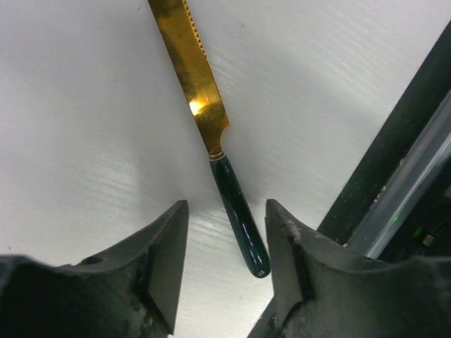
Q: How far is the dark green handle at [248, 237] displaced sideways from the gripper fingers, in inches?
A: 0.5 in right.
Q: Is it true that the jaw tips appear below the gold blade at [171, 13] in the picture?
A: Yes.
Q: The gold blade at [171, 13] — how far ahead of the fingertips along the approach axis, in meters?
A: About 0.042 m.
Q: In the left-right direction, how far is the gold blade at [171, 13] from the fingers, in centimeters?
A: 2.2 cm left.
